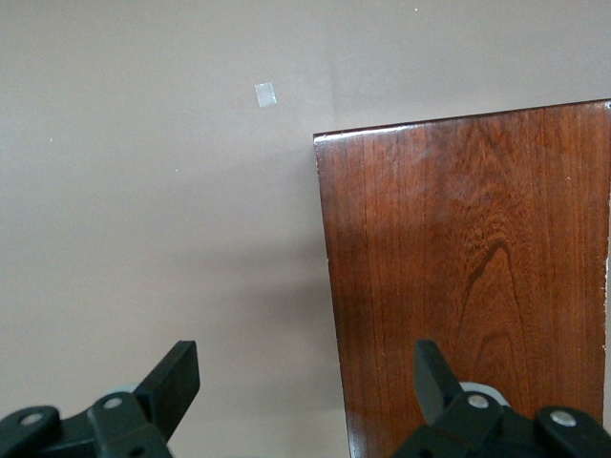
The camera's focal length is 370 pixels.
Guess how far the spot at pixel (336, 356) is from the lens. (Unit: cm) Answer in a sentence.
From the viewpoint of this photo, the spot at pixel (336, 356) is 58.6 centimeters away.

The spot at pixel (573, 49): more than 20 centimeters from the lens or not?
Yes.

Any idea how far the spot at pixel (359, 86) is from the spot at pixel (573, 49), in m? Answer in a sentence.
A straight line from the spot at pixel (359, 86) to the spot at pixel (573, 49) would be 0.293 meters long.

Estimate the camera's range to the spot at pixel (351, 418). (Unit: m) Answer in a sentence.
The z-distance from the camera to the spot at pixel (351, 418) is 0.370 meters.

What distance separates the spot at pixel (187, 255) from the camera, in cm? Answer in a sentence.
Measured from the camera, the spot at pixel (187, 255) is 55.9 centimeters away.

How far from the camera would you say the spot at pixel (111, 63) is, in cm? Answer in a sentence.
Seen from the camera, the spot at pixel (111, 63) lies at a depth of 51.0 centimeters.

